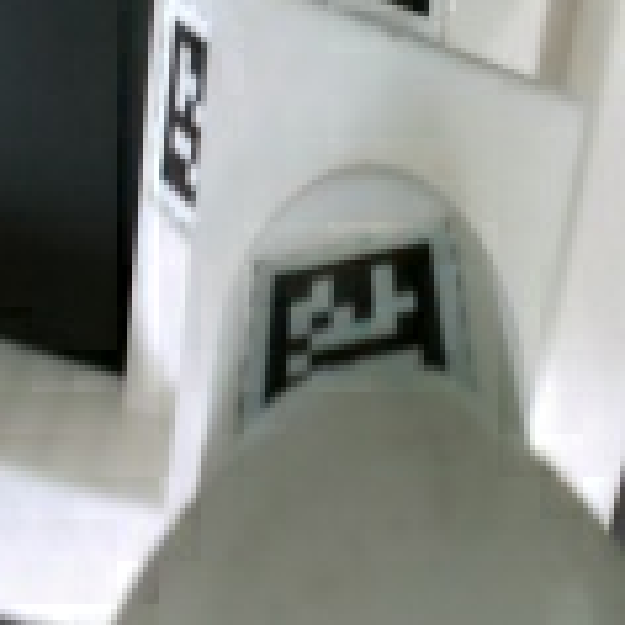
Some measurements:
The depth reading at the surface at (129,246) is twenty centimetres.
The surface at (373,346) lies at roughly ten centimetres from the camera.
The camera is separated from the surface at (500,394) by nine centimetres.
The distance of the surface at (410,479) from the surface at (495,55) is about eleven centimetres.
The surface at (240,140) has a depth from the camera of thirteen centimetres.
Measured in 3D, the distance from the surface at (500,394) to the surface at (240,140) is five centimetres.
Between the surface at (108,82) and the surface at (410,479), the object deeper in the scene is the surface at (108,82).
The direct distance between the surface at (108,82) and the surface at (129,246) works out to two centimetres.
